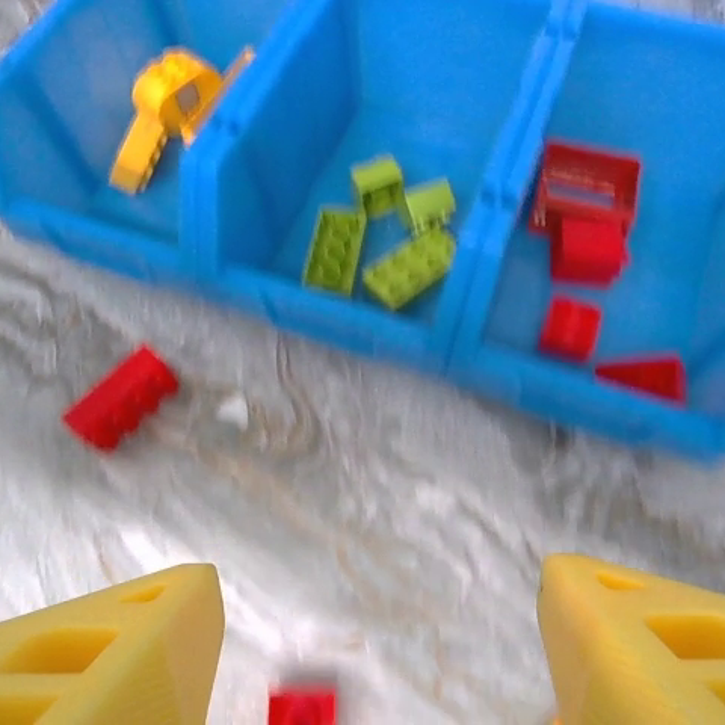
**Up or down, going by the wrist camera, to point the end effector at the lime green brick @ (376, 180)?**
up

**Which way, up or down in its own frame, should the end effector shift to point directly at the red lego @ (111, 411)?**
down

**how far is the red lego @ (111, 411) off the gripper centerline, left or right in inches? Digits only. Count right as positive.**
-6

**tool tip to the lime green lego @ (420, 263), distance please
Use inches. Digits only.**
12

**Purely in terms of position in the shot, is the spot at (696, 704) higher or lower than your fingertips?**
lower

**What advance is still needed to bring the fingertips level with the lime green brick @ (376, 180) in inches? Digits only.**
13

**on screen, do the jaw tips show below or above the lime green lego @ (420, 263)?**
below

